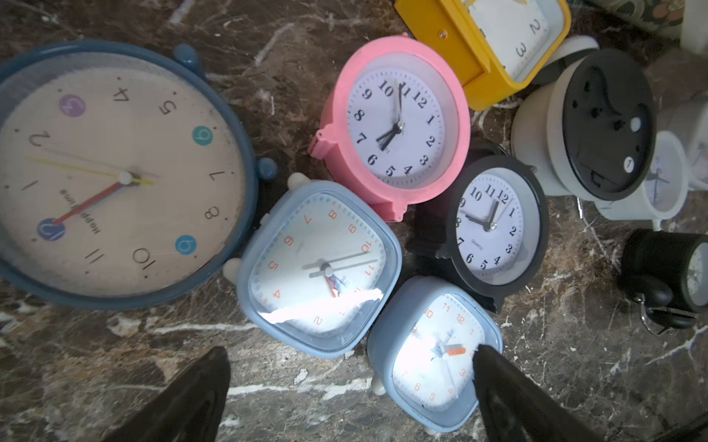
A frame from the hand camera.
Please state whether the yellow clock seen at (497, 39) is down or up from the pink clock seen at (392, 139) in the image frame.
a. up
b. down
Answer:
a
So in this shot, is the yellow clock seen at (497, 39) right or left of the blue round clock seen at (129, 183)?
a. left
b. right
Answer:
b
If the robot picked up the blue round clock seen at (129, 183) and carried it to the yellow clock seen at (497, 39), would that object end up farther from the camera or closer to it than where it started?
a. closer
b. farther
Answer:
b
Versus the blue round clock seen at (129, 183), is the pink clock seen at (392, 139) further right or further left in the image?
a. right
b. left
Answer:
a
Picture-wise, does getting the black alarm clock seen at (480, 232) to the yellow clock seen at (497, 39) require moving it down or up?
a. down
b. up
Answer:
b
In which vertical direction, as seen in the image, should the gripper move to get closer to the blue round clock seen at (129, 183)?
a. down
b. up
Answer:
b
